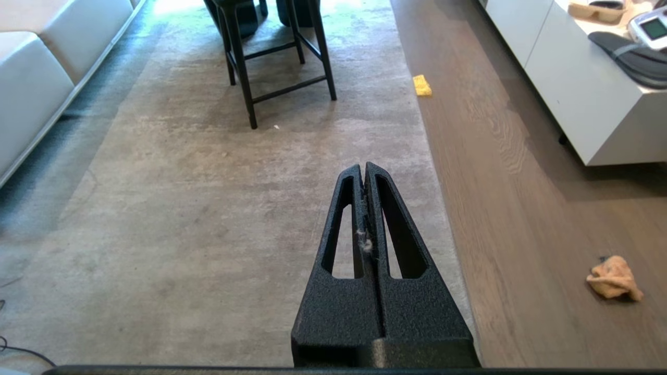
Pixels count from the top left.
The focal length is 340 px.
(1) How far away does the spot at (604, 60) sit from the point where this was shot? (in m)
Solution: 1.010 m.
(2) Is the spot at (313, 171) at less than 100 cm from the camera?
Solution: No.
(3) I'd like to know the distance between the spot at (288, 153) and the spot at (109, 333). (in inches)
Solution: 33.3 in.
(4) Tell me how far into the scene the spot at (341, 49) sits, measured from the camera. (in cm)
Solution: 185.0 cm.
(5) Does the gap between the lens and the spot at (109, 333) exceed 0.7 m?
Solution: Yes.
